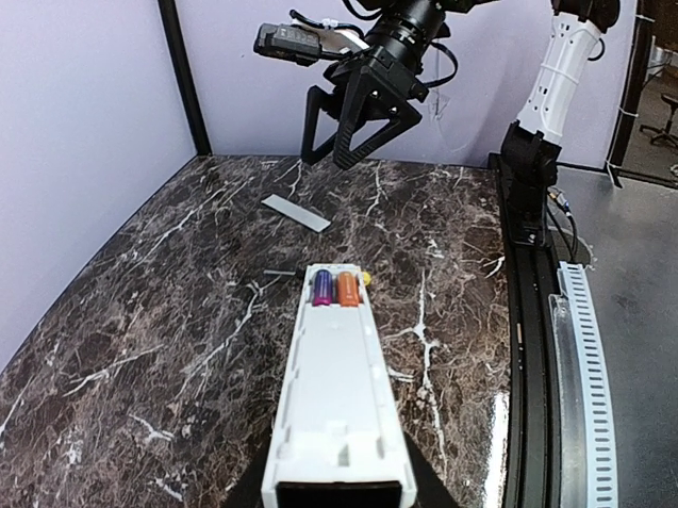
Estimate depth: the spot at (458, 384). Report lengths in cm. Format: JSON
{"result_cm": 36.1}

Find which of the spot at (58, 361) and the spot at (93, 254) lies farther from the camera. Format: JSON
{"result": "spot at (93, 254)"}

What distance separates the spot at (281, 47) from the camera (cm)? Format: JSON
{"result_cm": 26.0}

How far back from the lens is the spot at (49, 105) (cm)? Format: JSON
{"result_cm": 46.6}

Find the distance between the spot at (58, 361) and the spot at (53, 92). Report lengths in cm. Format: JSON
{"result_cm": 46.2}

